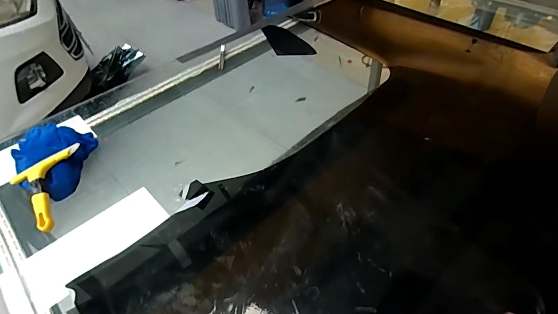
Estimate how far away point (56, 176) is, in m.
0.67
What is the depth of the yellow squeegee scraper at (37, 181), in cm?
63.4
